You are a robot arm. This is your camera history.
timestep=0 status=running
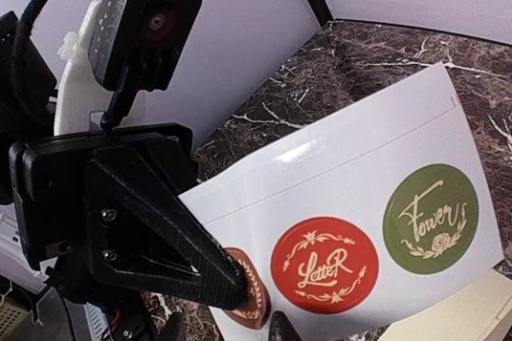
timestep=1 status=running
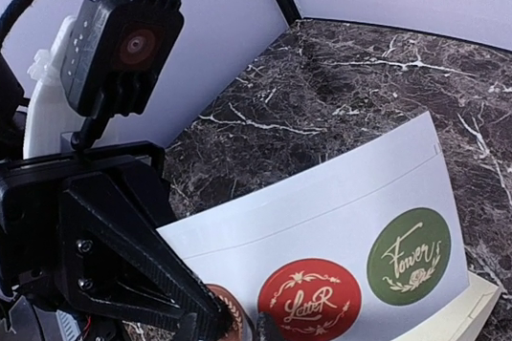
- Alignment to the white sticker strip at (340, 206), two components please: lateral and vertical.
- Right by 0.031 m, then up by 0.038 m.
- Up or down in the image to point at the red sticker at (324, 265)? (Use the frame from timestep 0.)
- Up.
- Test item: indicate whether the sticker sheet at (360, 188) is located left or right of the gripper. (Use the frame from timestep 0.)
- Right.
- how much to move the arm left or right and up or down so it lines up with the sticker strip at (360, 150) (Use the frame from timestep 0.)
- Right by 0.036 m, then up by 0.053 m.
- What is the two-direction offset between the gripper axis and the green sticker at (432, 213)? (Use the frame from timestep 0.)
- Right by 0.057 m, then up by 0.040 m.
